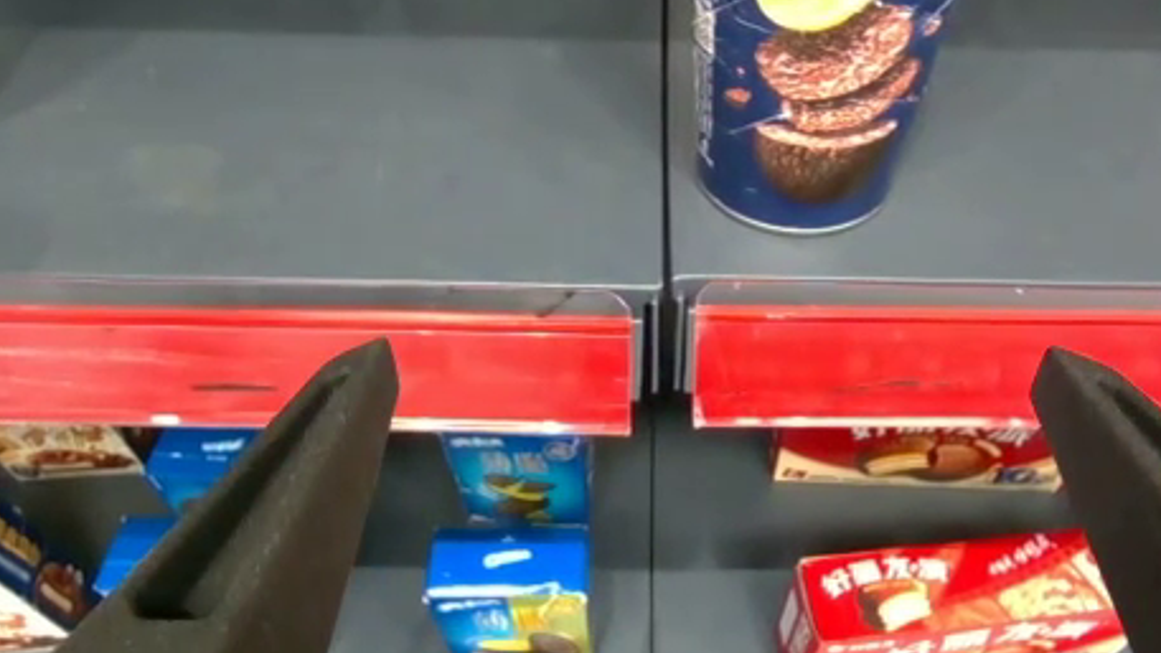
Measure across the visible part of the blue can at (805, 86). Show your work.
Actual size: about 7.1 cm
Opposite edges: (697, 86), (923, 86)
Size in pixels = 923 - 697 = 226 px
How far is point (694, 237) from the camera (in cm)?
28.3
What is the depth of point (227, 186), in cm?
28.8
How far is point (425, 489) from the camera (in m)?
0.66
